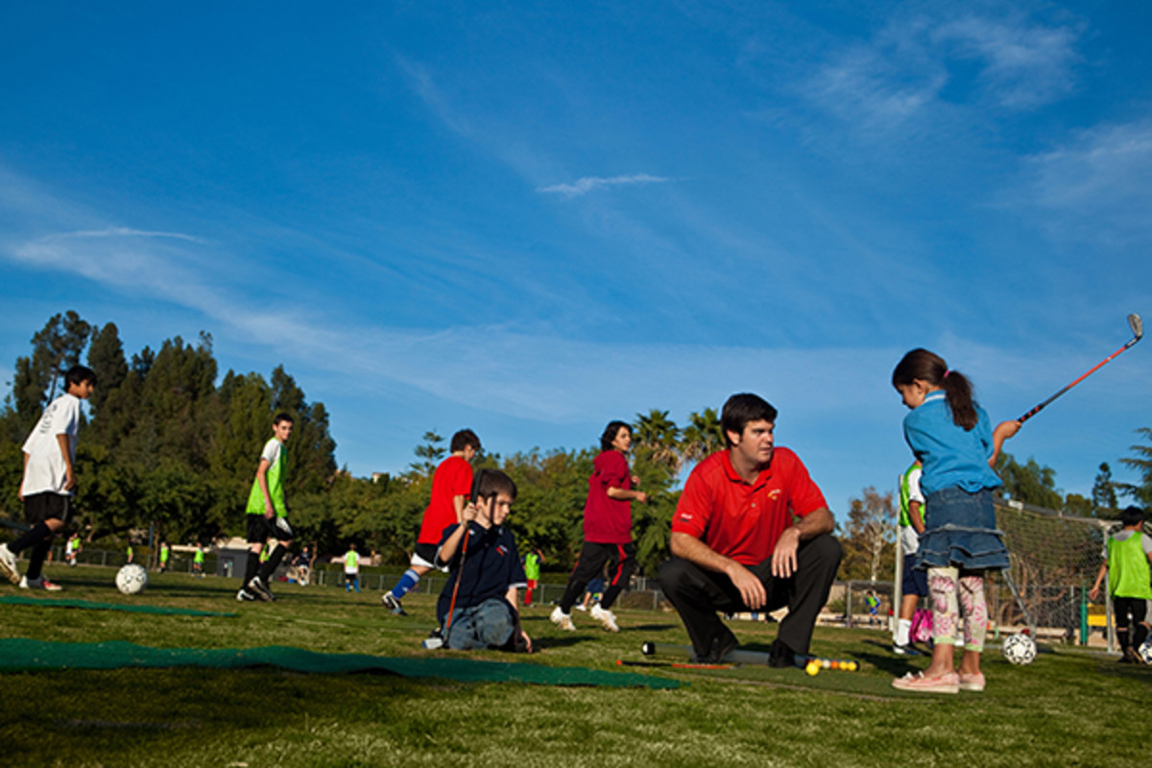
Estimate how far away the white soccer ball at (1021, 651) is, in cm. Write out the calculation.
Opposite edges: (1001, 649), (1036, 649)
True size ≈ 33.1 cm
Size in pixels = 1036 - 1001 = 35 px
Focal length ≈ 890 px
Depth = focal length · true size / size in pixels = 890 · 33.1 / 35 = 841.7 cm
